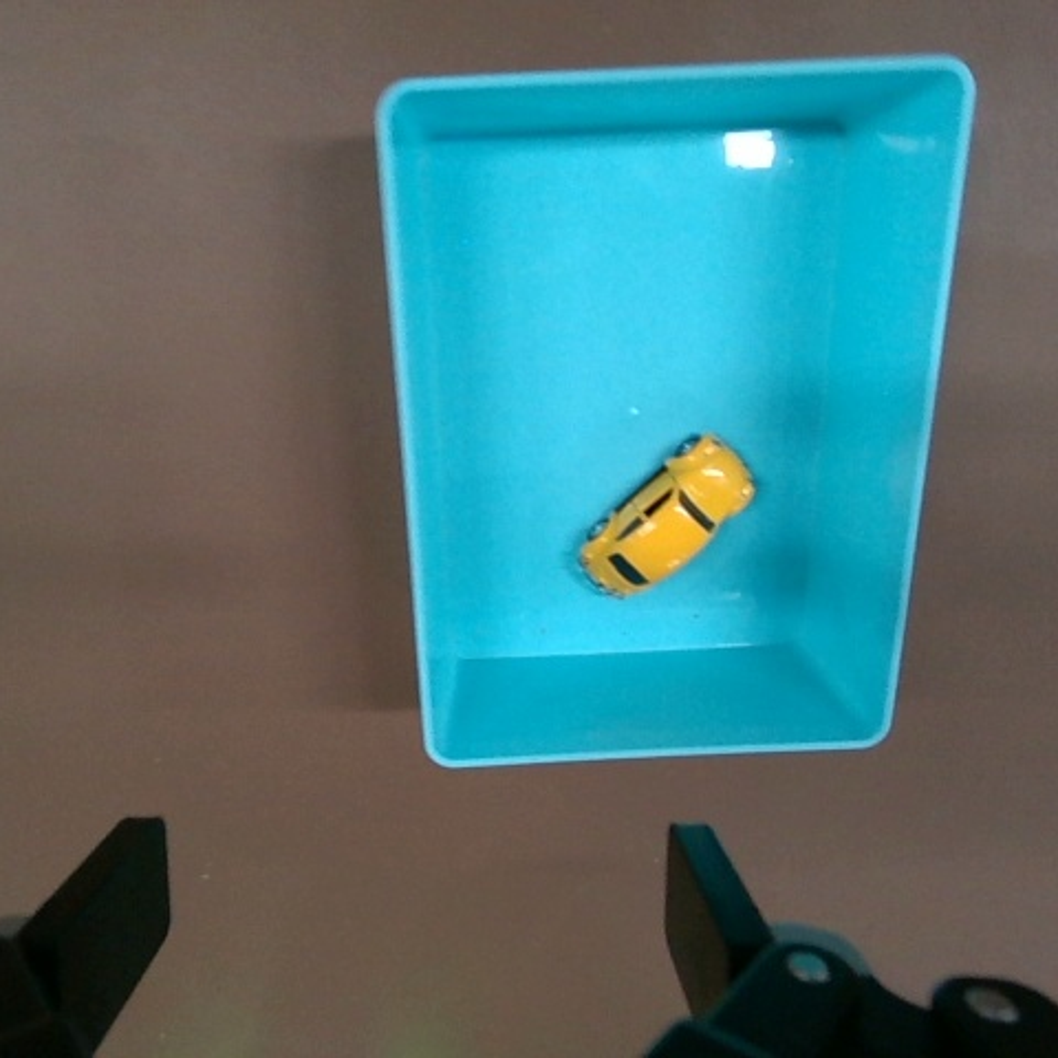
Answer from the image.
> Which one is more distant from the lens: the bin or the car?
the car
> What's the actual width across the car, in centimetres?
approx. 4.8 cm
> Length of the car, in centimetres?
approx. 10.8 cm
